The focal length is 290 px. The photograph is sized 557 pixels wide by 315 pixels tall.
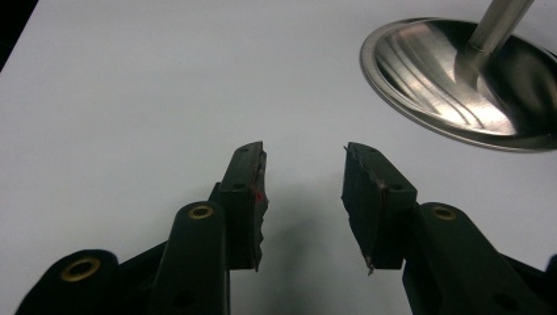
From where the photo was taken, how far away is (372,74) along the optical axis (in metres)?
0.187

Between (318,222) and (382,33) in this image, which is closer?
(318,222)

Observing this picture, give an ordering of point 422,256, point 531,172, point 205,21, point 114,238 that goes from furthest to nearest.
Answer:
point 205,21 → point 531,172 → point 114,238 → point 422,256

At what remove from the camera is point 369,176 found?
0.072 meters

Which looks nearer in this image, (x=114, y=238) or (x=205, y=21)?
(x=114, y=238)

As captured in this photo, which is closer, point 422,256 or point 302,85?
point 422,256

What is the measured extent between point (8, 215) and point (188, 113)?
0.094 m

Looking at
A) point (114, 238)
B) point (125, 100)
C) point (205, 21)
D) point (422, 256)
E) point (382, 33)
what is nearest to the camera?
point (422, 256)

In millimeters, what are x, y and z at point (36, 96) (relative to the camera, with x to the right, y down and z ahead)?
(-150, -38, 175)

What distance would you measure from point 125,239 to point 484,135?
18.7 cm

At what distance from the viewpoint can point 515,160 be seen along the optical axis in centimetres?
14.9

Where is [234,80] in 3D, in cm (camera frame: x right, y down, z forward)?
(-2.9, -5.1, 18.7)

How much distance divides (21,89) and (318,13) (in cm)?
22.5

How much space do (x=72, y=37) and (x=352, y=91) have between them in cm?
21.6

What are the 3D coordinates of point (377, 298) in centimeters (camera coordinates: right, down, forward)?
(3.7, 5.3, 10.6)

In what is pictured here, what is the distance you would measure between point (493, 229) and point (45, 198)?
7.98 inches

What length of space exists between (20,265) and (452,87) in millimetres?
236

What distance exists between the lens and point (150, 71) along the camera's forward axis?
0.631ft

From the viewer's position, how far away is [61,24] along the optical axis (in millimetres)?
231

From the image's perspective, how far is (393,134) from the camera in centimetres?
15.9

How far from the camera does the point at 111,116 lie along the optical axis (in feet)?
0.542

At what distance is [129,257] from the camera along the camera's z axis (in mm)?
113

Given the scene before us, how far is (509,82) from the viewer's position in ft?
0.588
